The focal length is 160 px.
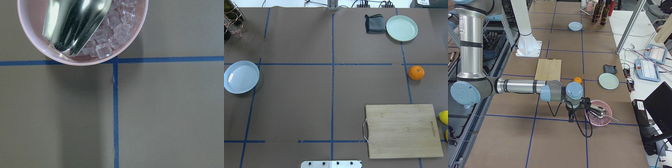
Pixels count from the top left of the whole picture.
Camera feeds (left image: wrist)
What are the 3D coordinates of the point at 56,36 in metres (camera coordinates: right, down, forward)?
(-0.095, -0.078, 0.273)

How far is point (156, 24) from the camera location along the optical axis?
0.336 meters

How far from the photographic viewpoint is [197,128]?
0.334 meters

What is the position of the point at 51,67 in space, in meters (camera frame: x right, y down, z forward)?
(-0.130, -0.034, 0.347)

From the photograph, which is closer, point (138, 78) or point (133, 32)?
point (133, 32)

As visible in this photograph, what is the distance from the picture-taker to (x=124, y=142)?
0.340 m

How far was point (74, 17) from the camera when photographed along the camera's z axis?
10.39 inches

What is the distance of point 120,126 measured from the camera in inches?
13.41

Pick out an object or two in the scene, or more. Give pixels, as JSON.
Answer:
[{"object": "pink bowl", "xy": [91, 60]}]

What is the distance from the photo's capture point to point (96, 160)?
0.343 meters

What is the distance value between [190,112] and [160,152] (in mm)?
105

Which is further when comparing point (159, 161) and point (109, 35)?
point (159, 161)

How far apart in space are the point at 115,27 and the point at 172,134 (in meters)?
0.244

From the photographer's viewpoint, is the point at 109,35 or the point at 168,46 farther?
the point at 168,46

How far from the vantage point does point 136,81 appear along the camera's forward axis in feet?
1.111

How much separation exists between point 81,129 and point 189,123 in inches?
8.90

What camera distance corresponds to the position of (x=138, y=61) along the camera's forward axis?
1.107ft

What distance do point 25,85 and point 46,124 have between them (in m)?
0.096
